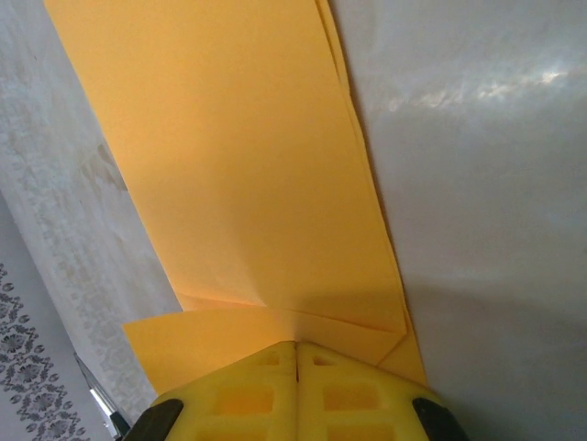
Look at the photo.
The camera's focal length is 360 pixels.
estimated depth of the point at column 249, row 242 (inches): 4
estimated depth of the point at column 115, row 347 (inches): 12
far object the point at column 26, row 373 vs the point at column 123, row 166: point at column 26, row 373
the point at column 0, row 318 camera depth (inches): 22
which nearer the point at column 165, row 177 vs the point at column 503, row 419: point at column 503, row 419
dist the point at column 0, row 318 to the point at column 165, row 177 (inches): 25
